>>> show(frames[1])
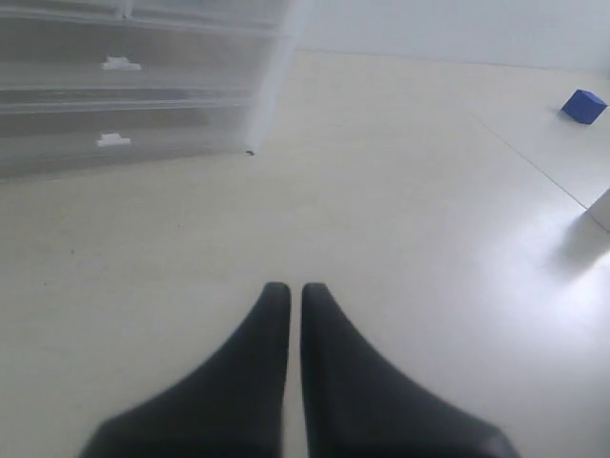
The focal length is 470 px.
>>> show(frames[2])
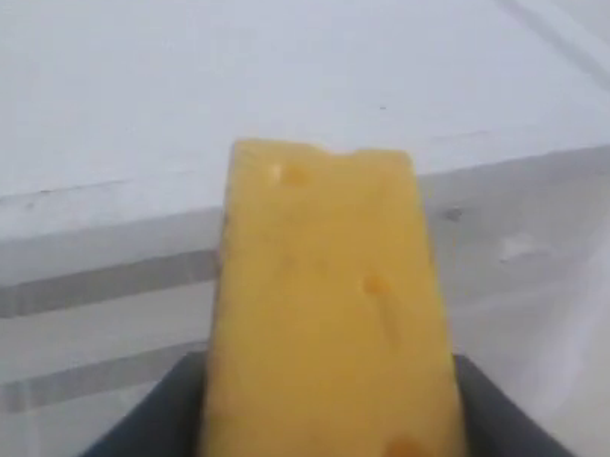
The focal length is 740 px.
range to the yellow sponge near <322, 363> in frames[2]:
101 millimeters
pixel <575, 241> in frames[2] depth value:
346 millimeters
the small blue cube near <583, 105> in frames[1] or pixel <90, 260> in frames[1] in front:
pixel <90, 260> in frames[1]
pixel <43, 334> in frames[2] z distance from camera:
258 millimeters
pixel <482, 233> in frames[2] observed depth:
315 millimeters
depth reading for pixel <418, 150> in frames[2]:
271 millimeters
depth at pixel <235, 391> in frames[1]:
66 millimeters
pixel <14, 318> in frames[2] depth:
248 millimeters
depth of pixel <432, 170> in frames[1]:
671 millimeters
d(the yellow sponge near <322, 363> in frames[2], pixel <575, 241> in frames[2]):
276 millimeters
